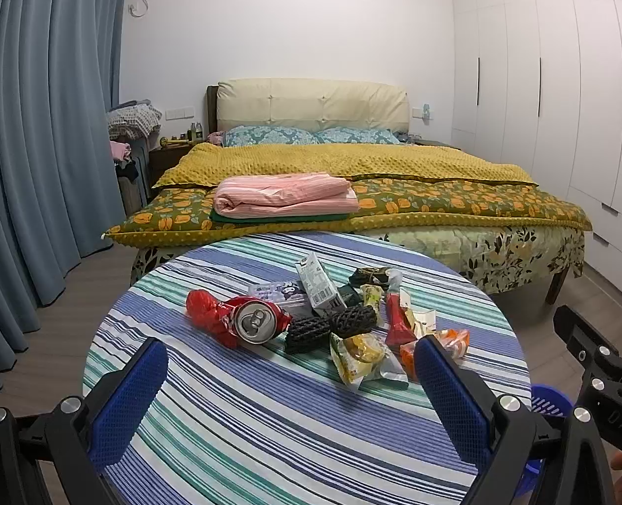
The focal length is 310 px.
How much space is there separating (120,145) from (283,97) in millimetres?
1336

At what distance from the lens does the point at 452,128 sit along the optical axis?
2821 millimetres

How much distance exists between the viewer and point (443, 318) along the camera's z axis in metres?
0.459

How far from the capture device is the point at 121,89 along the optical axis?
2063 millimetres

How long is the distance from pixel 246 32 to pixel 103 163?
1646mm

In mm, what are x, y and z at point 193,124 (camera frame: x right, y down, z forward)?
(-1019, -1137, 2370)

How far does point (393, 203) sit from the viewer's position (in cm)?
81.4

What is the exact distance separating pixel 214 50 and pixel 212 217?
2.266 meters

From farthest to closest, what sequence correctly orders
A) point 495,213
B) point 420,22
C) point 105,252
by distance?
1. point 420,22
2. point 105,252
3. point 495,213

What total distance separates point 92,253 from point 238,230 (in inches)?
59.17

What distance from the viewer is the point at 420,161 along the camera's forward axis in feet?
4.124

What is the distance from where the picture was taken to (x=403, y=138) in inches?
100.73

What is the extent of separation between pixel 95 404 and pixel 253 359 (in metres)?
0.317

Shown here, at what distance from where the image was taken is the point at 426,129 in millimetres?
2776

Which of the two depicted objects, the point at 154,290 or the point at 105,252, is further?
the point at 105,252

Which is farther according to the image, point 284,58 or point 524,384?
point 284,58

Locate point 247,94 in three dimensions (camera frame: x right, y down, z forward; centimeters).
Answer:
(-50.2, -129.3, 220.1)

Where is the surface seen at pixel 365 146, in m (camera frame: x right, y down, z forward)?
(0.308, -0.590, 1.600)

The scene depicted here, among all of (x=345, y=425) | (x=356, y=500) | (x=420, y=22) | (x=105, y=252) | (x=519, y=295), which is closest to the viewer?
(x=356, y=500)

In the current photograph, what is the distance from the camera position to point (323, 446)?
0.265 metres

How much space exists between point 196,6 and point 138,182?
1.680 m

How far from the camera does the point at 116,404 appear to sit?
6.8cm

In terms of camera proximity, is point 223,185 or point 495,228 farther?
point 495,228
